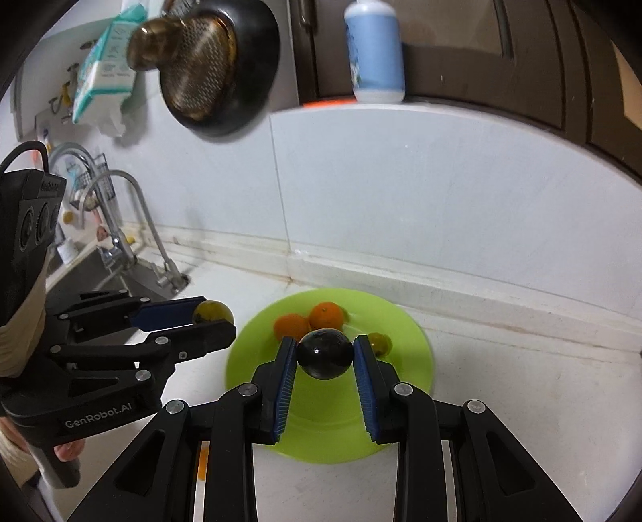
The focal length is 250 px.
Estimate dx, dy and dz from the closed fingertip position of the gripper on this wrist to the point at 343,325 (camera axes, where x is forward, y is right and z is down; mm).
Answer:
(170, 22, 23)

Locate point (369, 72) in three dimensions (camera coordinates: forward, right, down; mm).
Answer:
(187, 46, -209)

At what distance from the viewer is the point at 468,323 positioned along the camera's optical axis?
0.934 ft

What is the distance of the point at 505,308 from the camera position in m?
0.254

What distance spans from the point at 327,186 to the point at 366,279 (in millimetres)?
130

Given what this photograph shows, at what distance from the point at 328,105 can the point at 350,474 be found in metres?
0.369

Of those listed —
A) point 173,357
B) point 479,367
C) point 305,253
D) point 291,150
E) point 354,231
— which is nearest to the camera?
point 173,357

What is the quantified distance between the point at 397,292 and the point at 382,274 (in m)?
0.031

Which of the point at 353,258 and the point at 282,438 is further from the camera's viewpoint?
the point at 353,258

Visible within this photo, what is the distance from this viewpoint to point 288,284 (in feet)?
1.251

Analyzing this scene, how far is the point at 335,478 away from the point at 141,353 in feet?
0.607

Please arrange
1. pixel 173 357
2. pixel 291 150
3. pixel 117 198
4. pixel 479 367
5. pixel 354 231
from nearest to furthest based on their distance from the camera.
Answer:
pixel 173 357 < pixel 479 367 < pixel 291 150 < pixel 354 231 < pixel 117 198

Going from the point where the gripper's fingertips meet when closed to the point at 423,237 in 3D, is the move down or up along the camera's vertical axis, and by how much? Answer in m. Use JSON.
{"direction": "up", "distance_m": 0.083}

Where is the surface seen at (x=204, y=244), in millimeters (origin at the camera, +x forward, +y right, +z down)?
(439, -233, -63)

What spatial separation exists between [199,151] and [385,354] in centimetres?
39.7

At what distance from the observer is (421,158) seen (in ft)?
0.716

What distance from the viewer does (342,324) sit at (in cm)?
28.0

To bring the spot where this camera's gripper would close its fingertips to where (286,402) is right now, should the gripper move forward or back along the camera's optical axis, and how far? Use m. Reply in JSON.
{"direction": "back", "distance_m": 0.046}

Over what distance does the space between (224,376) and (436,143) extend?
1.118ft

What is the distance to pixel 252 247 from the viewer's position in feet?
1.292

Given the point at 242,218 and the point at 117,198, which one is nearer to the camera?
the point at 242,218

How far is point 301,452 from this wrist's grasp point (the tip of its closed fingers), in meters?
0.122

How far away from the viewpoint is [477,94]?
0.189m

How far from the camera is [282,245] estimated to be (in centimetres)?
37.2

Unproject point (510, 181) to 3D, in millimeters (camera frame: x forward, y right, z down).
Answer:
(186, 189, -97)

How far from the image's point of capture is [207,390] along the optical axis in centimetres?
23.8

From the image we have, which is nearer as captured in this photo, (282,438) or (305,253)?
(282,438)
